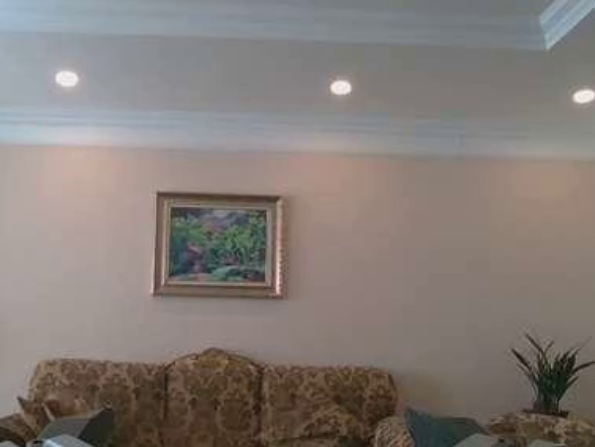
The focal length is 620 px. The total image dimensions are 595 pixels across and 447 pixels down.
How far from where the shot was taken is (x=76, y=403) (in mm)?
2687

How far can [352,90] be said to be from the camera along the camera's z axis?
359.2 centimetres

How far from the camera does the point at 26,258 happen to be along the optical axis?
3.522 metres

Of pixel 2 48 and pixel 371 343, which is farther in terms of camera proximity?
pixel 371 343

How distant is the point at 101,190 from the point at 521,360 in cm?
265.0

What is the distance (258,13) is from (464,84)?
1265 mm

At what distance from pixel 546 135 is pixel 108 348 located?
3056 millimetres

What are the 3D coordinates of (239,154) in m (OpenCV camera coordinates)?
(-0.370, -0.427, 3.867)

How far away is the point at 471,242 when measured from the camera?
3.953m

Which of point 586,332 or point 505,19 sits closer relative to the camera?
point 505,19

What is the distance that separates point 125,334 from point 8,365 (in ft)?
2.295

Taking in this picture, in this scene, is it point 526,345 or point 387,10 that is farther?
point 526,345

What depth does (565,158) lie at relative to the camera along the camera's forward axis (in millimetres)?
4179

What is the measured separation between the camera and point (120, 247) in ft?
11.887

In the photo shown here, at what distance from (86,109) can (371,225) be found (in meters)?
1.884

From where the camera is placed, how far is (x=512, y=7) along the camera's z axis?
3.050m

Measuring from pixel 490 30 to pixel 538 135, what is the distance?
1246mm

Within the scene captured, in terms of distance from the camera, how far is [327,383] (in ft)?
10.873

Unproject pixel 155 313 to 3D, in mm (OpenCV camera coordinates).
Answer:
(-842, 532, 3566)

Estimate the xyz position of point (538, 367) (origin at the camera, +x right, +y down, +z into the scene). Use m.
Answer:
(1.363, 0.822, 3.601)

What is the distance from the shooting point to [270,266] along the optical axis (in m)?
3.723
